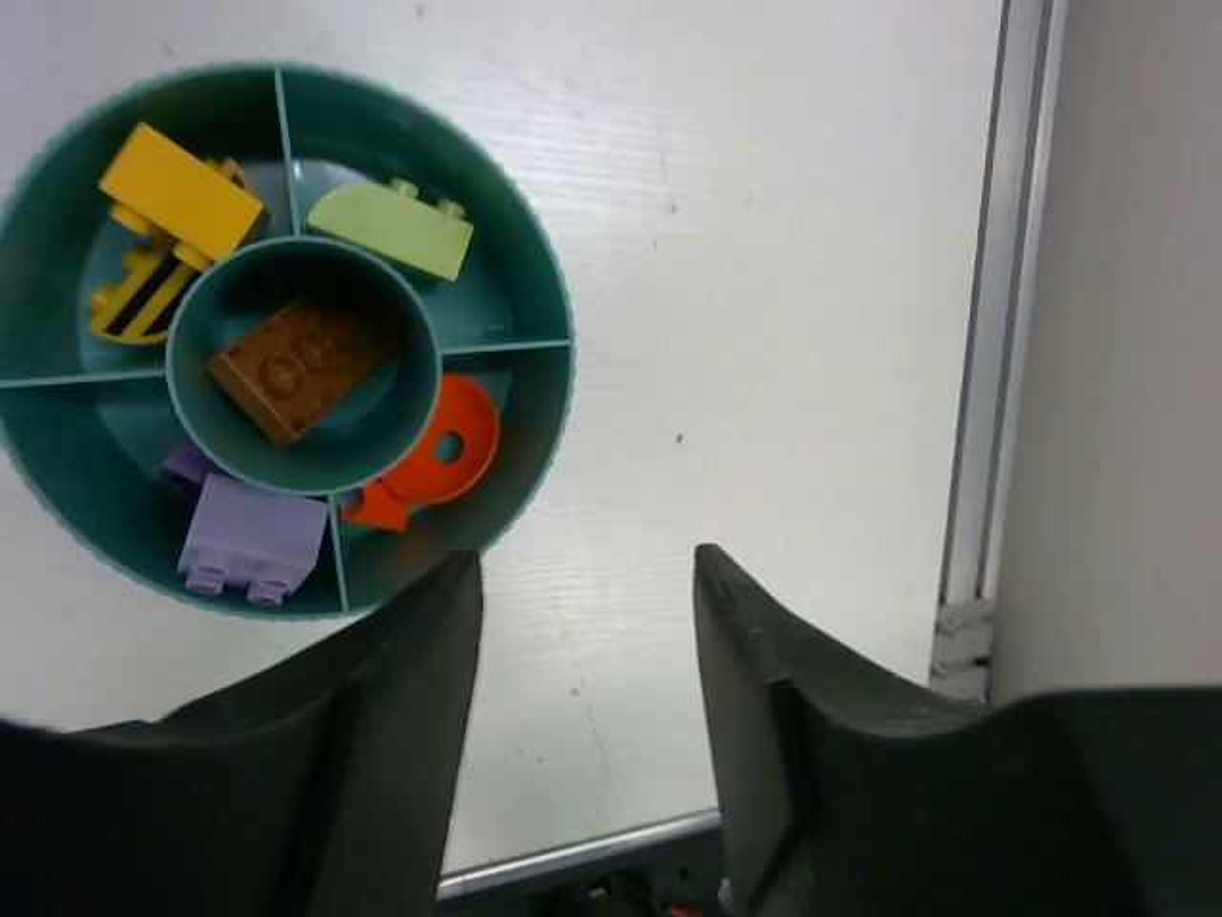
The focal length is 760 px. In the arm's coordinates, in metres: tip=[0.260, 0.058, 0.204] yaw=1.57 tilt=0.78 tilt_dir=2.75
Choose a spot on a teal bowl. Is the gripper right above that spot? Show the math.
Teal bowl: at (77, 459)
Spot straight below the gripper: (475, 464)
Offset right in the picture ≈ -0.114 m
Offset up in the picture ≈ 0.012 m
Picture right, in the arm's axes = (cos(yaw), sin(yaw)) = (cos(1.57), sin(1.57)) = (0.001, 1.000)
Picture up, in the arm's axes = (-sin(yaw), cos(yaw)) = (-1.000, 0.001)
Move = offset right · picture right + offset up · picture up = -0.114 · (0.001, 1.000) + 0.012 · (-1.000, 0.001) = (-0.012, -0.114) m
New position = tip + move = (0.260, 0.058) + (-0.012, -0.114) = (0.248, -0.056) m
Distance to move = √((-0.012)² + (-0.114)²) = 0.115 m
Lined up (within 0.02 m)? 0.115 ≥ 0.02, so no
